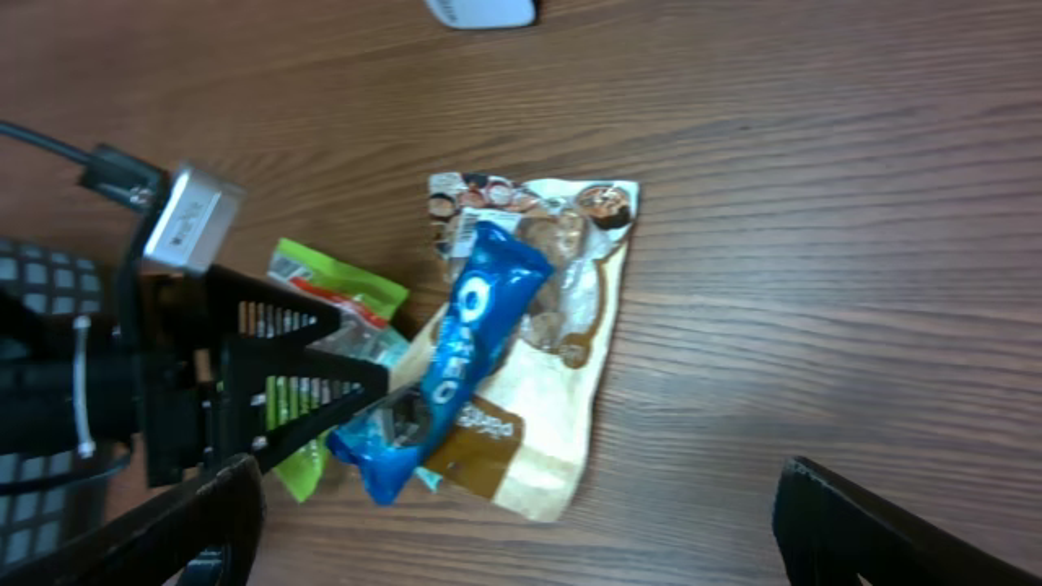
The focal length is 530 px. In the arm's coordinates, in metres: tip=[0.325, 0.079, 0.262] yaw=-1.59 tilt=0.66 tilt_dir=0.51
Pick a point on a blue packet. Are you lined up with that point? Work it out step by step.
Blue packet: pixel (388, 440)
Going straight down, the gripper lands at: (671, 394)
Offset right in the image ≈ -0.165 m
Offset up in the image ≈ -0.028 m
Image right, in the arm's axes = (cos(yaw), sin(yaw)) = (cos(-1.59), sin(-1.59)) = (-0.019, -1.000)
Image up, in the arm's axes = (-sin(yaw), cos(yaw)) = (1.000, -0.019)
Move = offset right * image right + offset up * image up = -0.165 * (-0.019, -1.000) + (-0.028) * (1.000, -0.019) = (-0.025, 0.166) m
New position = tip + move = (0.325, 0.079) + (-0.025, 0.166) = (0.300, 0.245) m
Distance to move = sqrt((-0.025)^2 + 0.166^2) = 0.168 m
Lined up (within 0.02 m)? 0.168 >= 0.02, so no
